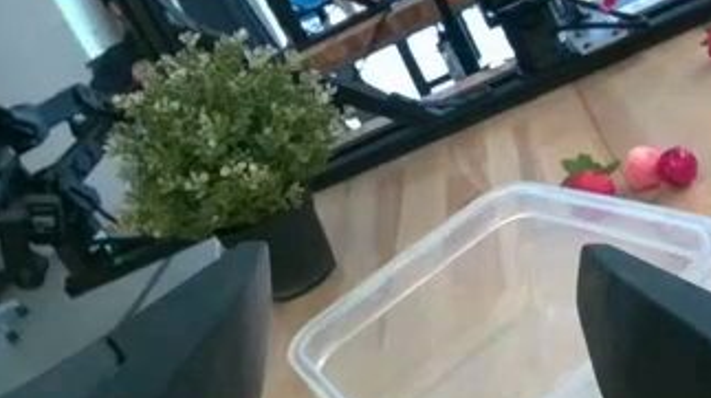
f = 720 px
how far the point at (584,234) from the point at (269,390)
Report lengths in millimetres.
Approximately 235 mm
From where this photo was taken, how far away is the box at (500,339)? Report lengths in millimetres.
Approximately 414 mm
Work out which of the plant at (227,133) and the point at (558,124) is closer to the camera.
The plant at (227,133)
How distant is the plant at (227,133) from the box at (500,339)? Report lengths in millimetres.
Approximately 232 mm
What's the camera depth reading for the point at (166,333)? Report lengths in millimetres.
Approximately 76 mm
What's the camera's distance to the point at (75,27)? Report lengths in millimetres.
Approximately 3879 mm
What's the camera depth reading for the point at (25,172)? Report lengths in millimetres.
Approximately 832 mm
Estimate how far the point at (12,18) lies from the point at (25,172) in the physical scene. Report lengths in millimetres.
Approximately 3520 mm
